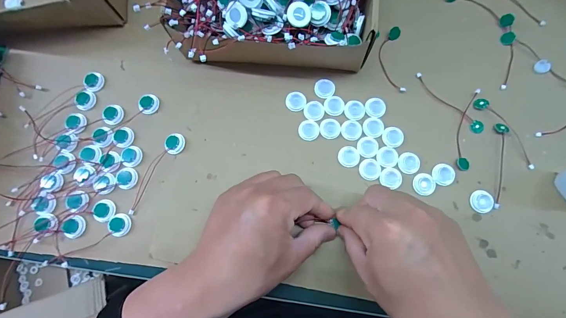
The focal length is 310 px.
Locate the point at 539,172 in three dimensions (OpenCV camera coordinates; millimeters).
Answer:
(271, 14, 316)

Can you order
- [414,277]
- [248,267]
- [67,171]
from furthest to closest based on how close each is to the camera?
1. [67,171]
2. [248,267]
3. [414,277]

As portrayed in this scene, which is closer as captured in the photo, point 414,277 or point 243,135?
point 414,277

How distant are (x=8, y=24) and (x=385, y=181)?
0.449 meters

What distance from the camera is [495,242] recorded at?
30.6 cm

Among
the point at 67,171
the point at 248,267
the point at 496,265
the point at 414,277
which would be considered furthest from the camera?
the point at 67,171

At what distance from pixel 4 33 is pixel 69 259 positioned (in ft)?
0.899

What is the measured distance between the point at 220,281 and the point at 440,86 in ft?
1.003

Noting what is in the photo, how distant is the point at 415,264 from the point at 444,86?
0.221 m

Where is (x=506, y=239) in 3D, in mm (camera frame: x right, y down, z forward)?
(227, 82, 306)

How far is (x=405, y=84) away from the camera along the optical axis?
0.345m

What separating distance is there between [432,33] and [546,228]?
0.803ft

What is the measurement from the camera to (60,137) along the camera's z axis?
34.3 centimetres

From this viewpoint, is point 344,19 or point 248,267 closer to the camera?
point 248,267

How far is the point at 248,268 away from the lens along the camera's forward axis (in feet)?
0.807

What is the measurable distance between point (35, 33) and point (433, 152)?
47.5 cm

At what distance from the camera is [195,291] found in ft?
0.796

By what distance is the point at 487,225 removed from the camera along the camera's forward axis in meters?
0.309

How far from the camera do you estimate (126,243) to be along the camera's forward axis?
0.321 metres

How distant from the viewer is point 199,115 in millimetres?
348

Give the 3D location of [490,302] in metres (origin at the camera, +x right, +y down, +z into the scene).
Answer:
(0.152, 0.105, 0.221)

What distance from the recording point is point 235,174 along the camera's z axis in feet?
1.104

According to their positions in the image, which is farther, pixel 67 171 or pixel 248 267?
pixel 67 171
